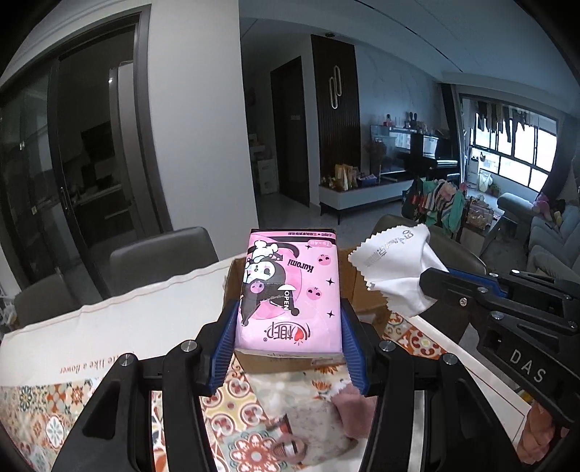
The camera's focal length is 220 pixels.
Q1. Could you tell me the width of the pink Kuromi tissue pack? No need to be exact.
A1. Roughly 2 in

Q2. Estimate how far from the lens the cardboard box is. No need to be exact.
A2. Roughly 12 in

Q3. Tell me the distance between the pink Kuromi tissue pack near [289, 315] and the cardboard box near [250, 362]. No need to be exact.
A3. Roughly 10 in

Q4. Work out how far the pink Kuromi tissue pack is from the camera's viewpoint. No need to be exact.
A4. Roughly 4 in

